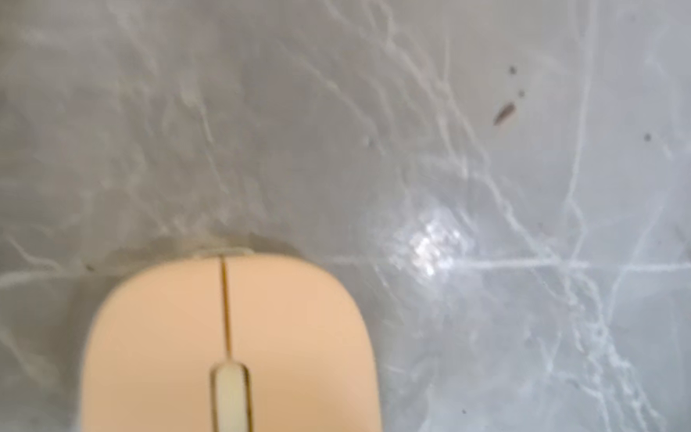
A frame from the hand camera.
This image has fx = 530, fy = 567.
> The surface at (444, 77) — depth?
0.115 m.
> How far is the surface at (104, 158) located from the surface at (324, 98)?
0.046 m.
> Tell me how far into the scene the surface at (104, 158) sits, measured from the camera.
0.098 m.
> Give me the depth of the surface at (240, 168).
0.106 m.
